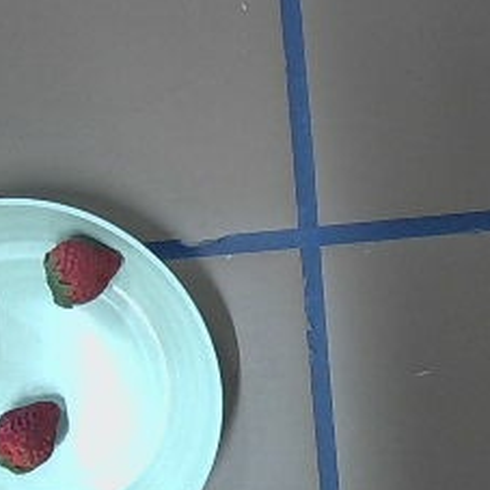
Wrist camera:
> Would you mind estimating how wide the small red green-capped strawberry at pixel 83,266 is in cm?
roughly 3.4 centimeters
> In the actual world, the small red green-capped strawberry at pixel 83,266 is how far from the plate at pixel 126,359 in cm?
roughly 5.7 centimeters
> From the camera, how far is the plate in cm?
roughly 50.6 centimeters
